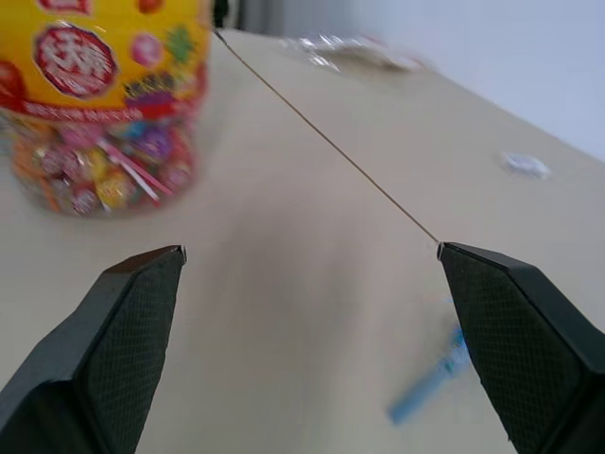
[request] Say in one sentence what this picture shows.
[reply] The picture shows a robot gripper's view of a pale table with a container of colourful sweets, a blue item and a few other small things on it.
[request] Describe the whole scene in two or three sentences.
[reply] A clear container of colourful wrapped sweets with a yellow and red label stands at the upper left of a pale tabletop. A blurry blue item lies near the right gripper finger, and some clear plastic packaging and a small whitish item are farther back. Two dark gripper fingers reach in from the lower corners, and a thin brownish line runs diagonally across the view.
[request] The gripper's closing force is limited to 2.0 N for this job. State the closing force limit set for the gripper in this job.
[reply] The gripper's closing force limit is 2.0 N.
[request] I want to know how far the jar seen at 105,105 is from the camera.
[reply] It's about 0.200 m away.
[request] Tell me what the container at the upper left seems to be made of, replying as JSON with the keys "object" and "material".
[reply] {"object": "container at the upper left", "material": "clear plastic"}
